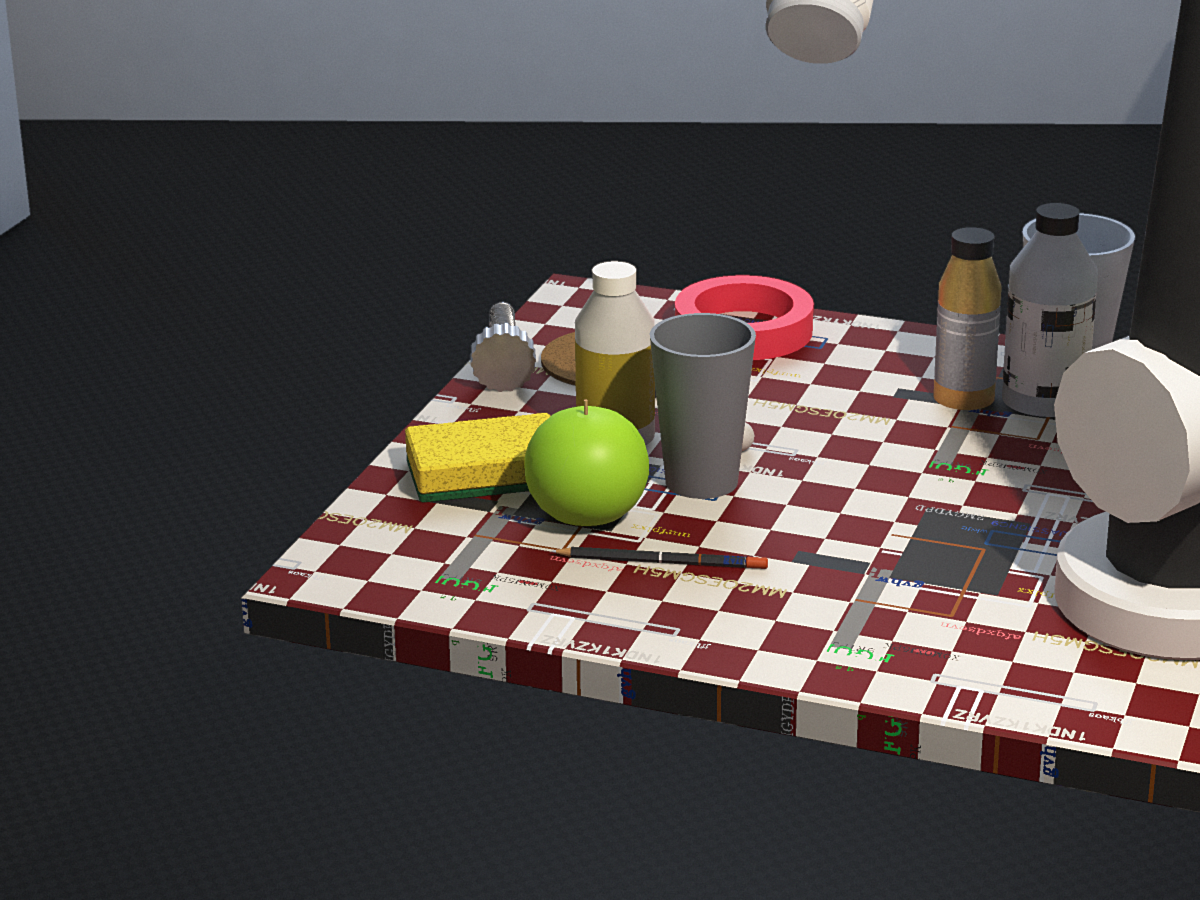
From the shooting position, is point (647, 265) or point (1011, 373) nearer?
point (1011, 373)

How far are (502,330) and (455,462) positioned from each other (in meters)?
0.175

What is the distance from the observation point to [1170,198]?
1526 mm

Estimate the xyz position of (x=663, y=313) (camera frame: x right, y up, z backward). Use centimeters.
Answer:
(5.0, 10.7, -209.2)

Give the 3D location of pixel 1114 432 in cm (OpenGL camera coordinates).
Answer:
(30.7, 1.0, -159.2)

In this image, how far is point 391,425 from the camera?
346.1cm

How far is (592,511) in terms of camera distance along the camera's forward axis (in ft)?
5.736

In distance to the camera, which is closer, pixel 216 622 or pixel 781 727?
pixel 781 727

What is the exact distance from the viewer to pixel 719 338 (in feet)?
5.968

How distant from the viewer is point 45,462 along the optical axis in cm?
337.8

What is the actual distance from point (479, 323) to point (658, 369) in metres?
1.979

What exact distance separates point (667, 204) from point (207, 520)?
1.171 meters

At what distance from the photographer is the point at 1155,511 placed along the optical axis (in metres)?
1.583

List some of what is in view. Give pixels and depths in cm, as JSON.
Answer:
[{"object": "sponge", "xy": [470, 457], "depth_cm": 181.5}, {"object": "bottle", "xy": [616, 349], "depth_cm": 184.3}]

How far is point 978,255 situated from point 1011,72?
2.599 meters

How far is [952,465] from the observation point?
1855 millimetres

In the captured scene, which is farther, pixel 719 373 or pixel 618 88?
pixel 618 88

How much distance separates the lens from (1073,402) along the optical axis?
1613mm
